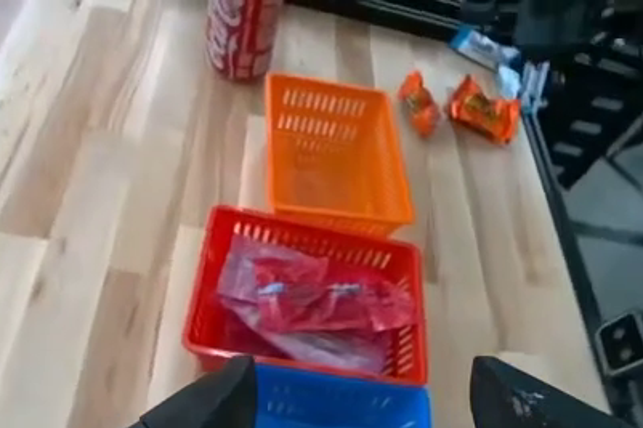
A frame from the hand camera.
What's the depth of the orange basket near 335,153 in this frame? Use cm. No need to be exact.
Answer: 50 cm
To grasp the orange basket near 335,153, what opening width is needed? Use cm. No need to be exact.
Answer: 12 cm
